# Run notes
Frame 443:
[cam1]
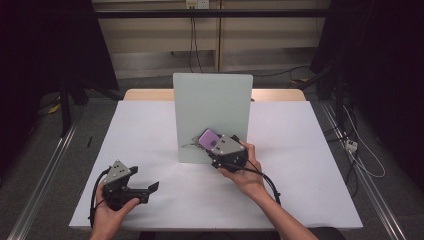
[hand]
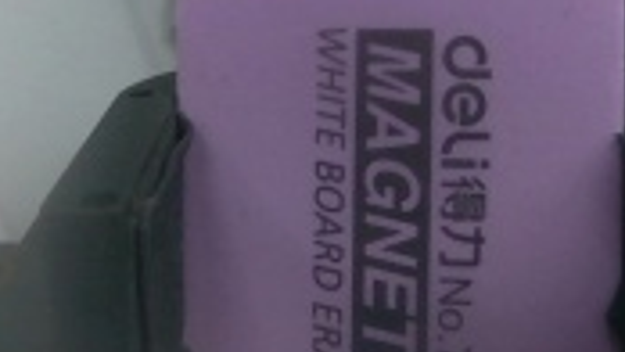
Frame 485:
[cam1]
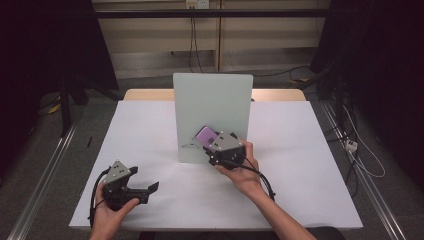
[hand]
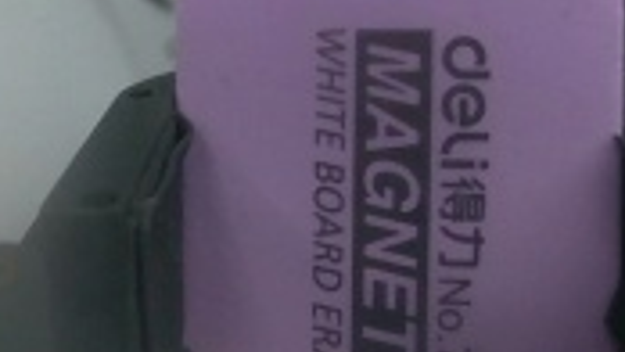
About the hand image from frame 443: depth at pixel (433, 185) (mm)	77
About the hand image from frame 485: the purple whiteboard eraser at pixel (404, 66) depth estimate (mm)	76
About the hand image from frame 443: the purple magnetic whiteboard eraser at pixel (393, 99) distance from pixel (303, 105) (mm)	9
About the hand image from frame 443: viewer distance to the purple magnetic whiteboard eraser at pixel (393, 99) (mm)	77
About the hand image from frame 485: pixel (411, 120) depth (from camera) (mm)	77
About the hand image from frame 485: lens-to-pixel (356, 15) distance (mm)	77
